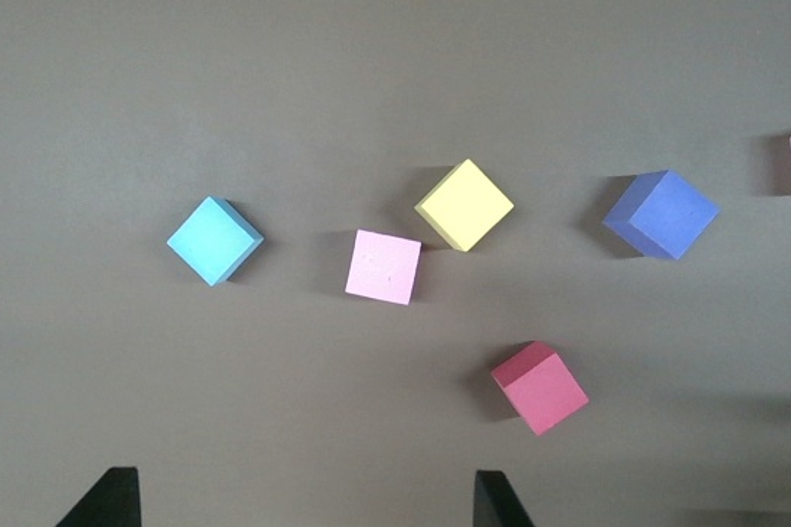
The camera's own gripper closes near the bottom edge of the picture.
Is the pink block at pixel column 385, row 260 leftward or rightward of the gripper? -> Right, that's it.
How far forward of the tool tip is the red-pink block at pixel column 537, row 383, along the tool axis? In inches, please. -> 14.6 inches ahead.
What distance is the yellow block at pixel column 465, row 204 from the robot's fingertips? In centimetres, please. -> roughly 40.0 centimetres
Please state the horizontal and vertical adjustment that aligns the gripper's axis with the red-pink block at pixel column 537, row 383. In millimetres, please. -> It's 196 millimetres right and 62 millimetres down.
